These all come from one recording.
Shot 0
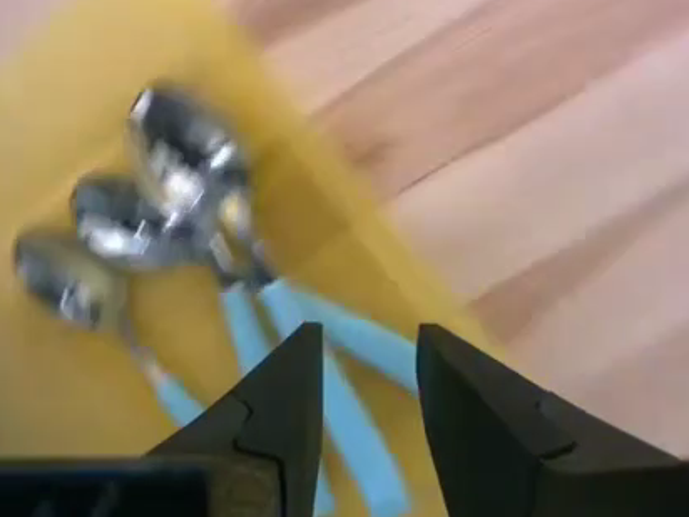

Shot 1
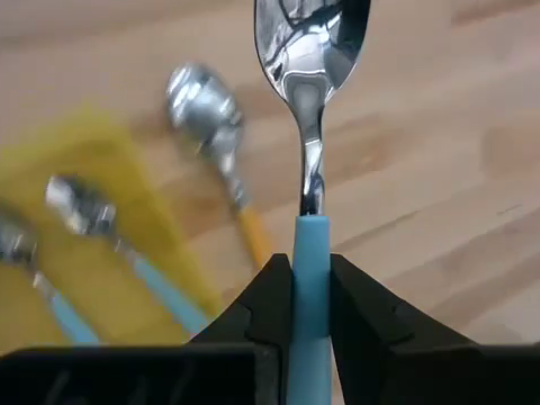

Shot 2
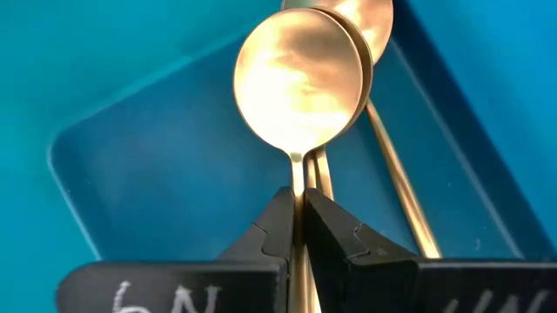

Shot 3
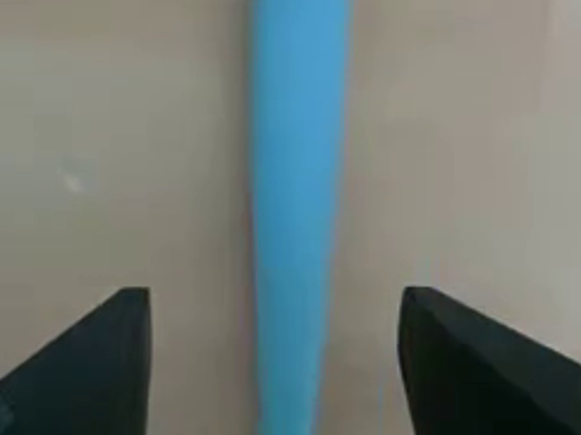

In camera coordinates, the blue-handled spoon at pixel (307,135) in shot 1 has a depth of 89 millimeters.
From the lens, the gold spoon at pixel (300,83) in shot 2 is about 104 millimeters away.
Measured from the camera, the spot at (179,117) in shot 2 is 132 millimeters away.
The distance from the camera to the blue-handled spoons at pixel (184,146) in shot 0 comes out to 160 millimeters.
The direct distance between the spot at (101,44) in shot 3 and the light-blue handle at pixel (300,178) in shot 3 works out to 41 millimeters.
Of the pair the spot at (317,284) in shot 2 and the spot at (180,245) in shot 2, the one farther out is the spot at (180,245) in shot 2.
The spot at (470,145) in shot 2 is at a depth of 127 millimeters.
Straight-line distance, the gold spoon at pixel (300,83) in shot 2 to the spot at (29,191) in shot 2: 129 millimeters.
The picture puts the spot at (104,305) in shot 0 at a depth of 182 millimeters.
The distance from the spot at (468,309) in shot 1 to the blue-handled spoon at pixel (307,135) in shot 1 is 317 millimeters.
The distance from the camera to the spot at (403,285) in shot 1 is 302 millimeters.
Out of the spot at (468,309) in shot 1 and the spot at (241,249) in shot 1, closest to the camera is the spot at (241,249) in shot 1.
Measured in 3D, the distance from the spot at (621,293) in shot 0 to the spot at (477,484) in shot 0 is 142 millimeters.
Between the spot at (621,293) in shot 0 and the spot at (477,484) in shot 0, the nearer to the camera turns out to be the spot at (477,484) in shot 0.
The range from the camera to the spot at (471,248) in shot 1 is 319 millimeters.
